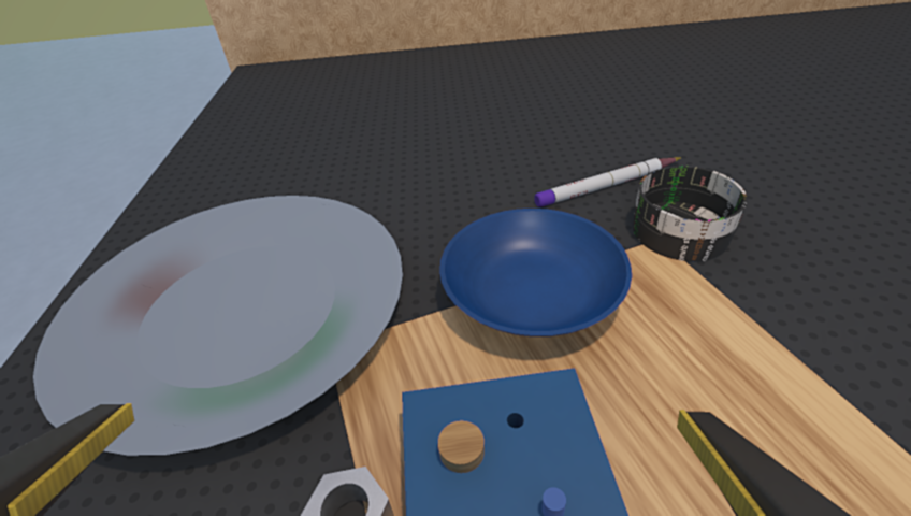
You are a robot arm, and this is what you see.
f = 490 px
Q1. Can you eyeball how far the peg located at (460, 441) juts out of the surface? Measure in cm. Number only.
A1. 0.8

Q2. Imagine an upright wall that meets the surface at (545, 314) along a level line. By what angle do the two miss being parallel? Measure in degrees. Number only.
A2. 90

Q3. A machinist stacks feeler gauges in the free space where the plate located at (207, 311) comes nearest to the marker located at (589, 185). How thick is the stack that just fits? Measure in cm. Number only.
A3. 12.0

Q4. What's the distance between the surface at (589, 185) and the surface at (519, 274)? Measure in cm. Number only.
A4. 11.5

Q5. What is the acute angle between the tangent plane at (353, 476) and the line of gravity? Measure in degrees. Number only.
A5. 90

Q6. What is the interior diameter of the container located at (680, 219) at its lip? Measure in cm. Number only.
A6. 6.4

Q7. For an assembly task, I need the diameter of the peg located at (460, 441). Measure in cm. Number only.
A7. 2.0

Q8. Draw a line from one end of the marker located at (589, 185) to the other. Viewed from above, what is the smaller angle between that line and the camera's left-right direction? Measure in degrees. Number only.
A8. 22

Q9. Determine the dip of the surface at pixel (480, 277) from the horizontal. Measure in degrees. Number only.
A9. 21

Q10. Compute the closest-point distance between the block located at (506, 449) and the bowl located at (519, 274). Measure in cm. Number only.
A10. 2.0

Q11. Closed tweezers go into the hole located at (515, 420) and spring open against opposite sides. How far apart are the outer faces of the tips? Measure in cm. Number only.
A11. 0.8

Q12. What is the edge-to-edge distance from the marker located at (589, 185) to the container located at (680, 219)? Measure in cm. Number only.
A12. 3.7

